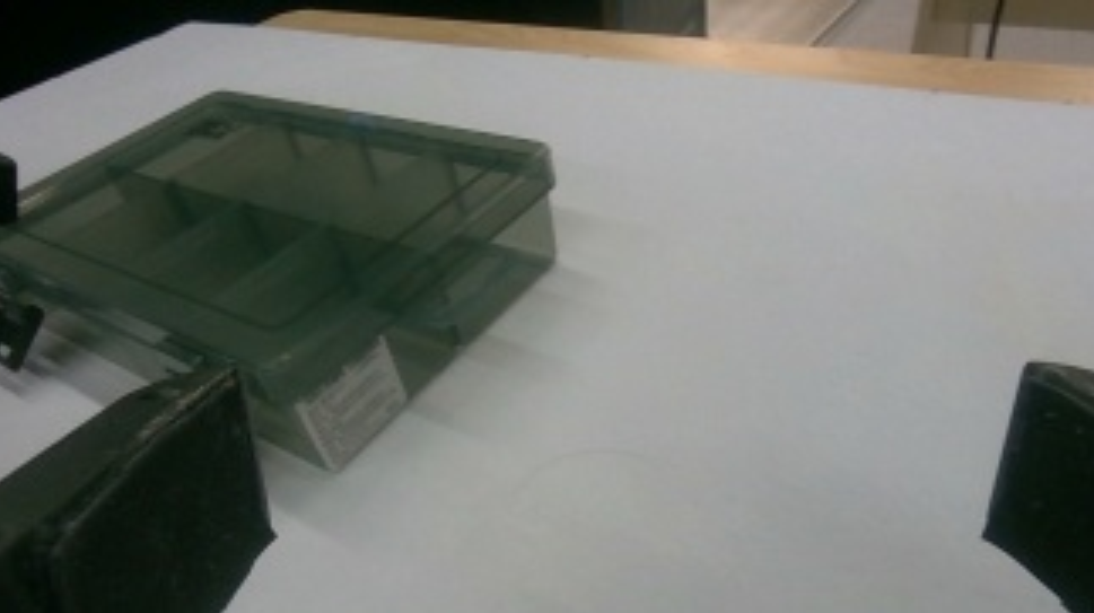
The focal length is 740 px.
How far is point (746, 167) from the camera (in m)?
0.334
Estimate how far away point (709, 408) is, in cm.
22.9
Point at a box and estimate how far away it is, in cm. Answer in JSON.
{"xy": [289, 262], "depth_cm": 24.2}
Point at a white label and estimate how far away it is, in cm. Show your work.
Location: (357, 401)
Endpoints: (312, 441), (397, 374)
Span in pixels = √((397 - 312)² + (441 - 374)²) = 108 px
Real span ≈ 3.4 cm
Depth = focal length · real span / span in pixels = 740 · 3.4 / 108 = 23.3 cm
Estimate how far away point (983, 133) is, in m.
0.329
